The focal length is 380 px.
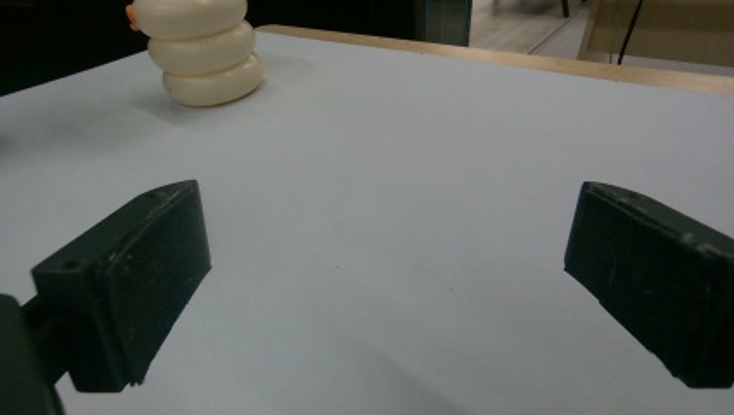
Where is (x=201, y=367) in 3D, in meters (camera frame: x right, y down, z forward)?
(-0.071, 0.070, 0.163)

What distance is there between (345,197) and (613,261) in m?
0.18

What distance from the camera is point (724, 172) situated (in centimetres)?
22.5

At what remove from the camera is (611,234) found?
8.2 centimetres

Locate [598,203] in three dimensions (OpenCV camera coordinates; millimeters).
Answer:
(52, -1, 84)

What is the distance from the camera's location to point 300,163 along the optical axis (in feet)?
0.93

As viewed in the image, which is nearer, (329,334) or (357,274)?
(329,334)

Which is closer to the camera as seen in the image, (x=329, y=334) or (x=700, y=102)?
(x=329, y=334)

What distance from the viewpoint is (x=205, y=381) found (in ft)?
0.52

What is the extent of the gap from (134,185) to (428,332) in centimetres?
24.2

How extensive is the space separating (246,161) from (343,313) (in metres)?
0.17

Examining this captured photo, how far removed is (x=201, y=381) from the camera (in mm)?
158

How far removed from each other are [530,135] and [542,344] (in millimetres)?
175

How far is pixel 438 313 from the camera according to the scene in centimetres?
17.1

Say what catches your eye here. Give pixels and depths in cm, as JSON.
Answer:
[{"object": "cup", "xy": [205, 47], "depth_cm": 33.9}]

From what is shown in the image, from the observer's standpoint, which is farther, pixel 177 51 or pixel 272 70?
pixel 272 70

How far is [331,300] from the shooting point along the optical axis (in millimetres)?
184

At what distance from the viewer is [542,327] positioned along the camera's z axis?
0.16 m
